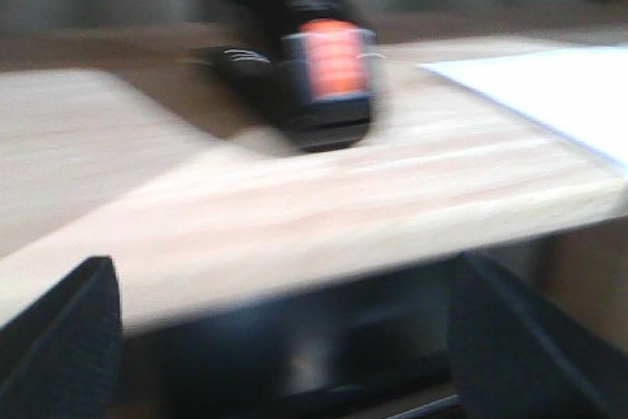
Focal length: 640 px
side shift to align with the paper at (x=615, y=113) (meters) = right by 0.17
side shift to align with the stapler at (x=303, y=60) (meters) = right by 0.01
gripper advance to level with the paper at (x=615, y=113) (meters) = 0.20
the stapler at (x=303, y=60) ahead of fingertips along the gripper's axis (meters) = 0.14
gripper line to the stapler at (x=303, y=60), vertical (wrist cam) (meters) = up by 0.01
